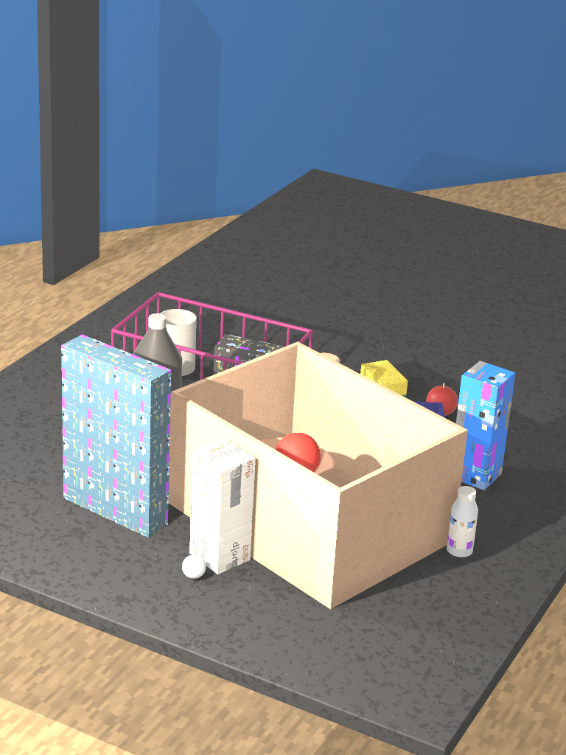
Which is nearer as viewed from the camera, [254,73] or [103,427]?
[103,427]

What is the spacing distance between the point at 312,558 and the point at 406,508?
17.8cm

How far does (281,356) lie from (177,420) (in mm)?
255

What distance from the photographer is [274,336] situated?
3.382m

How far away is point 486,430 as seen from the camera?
283.8 cm

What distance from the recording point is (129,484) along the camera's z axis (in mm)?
2681

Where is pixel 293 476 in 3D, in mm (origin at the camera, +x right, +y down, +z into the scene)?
(17, 155, 2522)

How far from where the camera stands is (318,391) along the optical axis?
2.871 meters

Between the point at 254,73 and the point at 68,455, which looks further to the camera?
the point at 254,73

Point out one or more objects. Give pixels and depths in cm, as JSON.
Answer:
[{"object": "box", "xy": [116, 434], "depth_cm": 265.4}]

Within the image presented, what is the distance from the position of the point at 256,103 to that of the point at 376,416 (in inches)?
116.27

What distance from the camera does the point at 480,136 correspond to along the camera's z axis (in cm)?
601.2

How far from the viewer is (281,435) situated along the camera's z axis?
9.646 ft

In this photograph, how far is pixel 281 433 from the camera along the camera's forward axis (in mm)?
2938

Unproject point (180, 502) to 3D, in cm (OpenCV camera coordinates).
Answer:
(-17.7, 21.5, 277.3)

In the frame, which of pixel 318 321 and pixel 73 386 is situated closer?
pixel 73 386

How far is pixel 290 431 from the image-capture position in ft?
9.698

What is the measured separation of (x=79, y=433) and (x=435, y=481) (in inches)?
23.75
